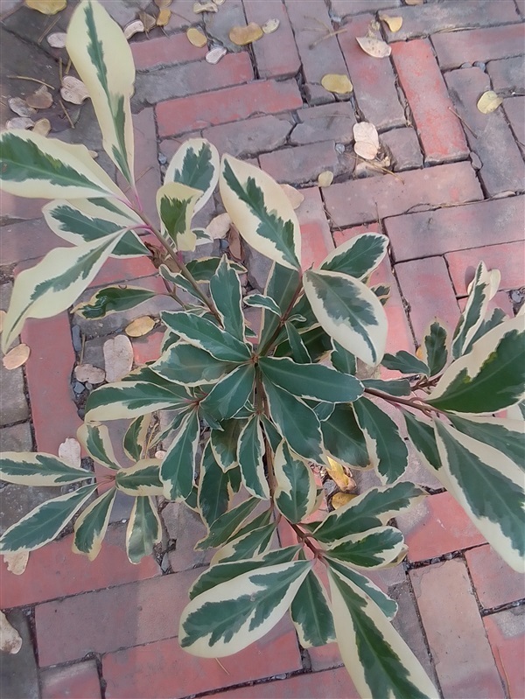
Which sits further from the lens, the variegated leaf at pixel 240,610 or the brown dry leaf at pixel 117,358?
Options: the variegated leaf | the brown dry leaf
the brown dry leaf
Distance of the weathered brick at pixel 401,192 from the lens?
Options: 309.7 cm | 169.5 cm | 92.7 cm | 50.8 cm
92.7 cm
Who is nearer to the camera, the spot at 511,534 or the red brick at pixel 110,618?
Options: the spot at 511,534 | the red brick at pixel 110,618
the spot at 511,534
